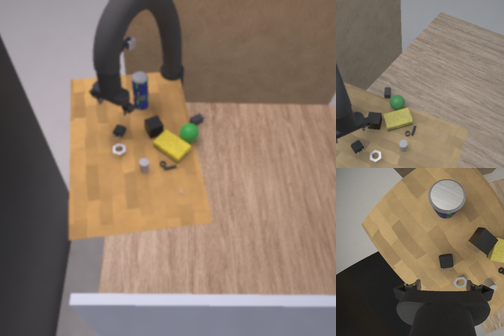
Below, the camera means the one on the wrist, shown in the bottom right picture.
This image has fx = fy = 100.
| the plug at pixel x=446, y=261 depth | 10.0 inches |
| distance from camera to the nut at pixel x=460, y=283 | 11.0 inches |
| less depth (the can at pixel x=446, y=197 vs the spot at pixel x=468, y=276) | the can at pixel x=446, y=197 |
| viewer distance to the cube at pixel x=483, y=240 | 7.6 inches |
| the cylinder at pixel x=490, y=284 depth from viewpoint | 9.1 inches |
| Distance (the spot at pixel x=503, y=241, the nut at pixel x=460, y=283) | 7.1 inches |
